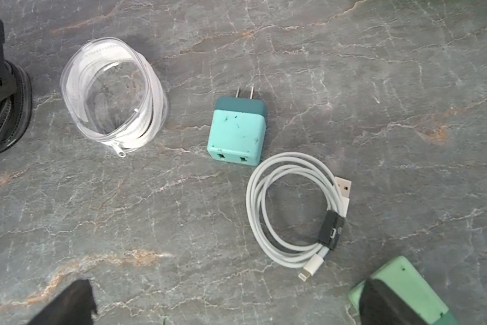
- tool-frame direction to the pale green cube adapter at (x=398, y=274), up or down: down
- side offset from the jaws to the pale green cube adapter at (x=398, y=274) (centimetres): right 10
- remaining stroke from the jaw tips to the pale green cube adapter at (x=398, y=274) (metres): 0.07
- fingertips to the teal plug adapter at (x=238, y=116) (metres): 0.16
